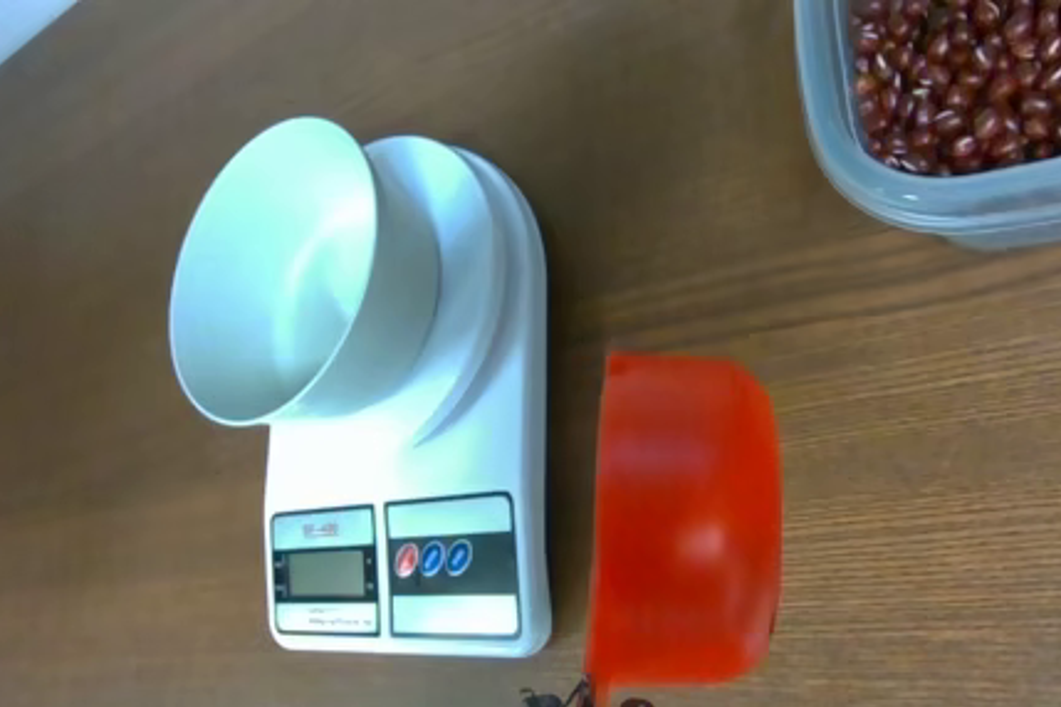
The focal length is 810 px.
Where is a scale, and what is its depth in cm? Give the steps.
Position in the image: (389, 379)
Endpoints: (187, 391), (543, 386)
Size in pixels = √((543 − 187)² + (391 − 386)²) = 356 px
Actual size ≈ 14.0 cm
Depth = focal length × actual size / size in pixels = 810 × 14.0 / 356 = 31.9 cm
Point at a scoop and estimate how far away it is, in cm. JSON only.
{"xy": [686, 584], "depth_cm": 11.3}
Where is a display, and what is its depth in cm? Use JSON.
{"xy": [322, 569], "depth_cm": 35.6}
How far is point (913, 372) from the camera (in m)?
0.257
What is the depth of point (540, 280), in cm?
32.3
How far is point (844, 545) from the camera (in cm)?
25.9
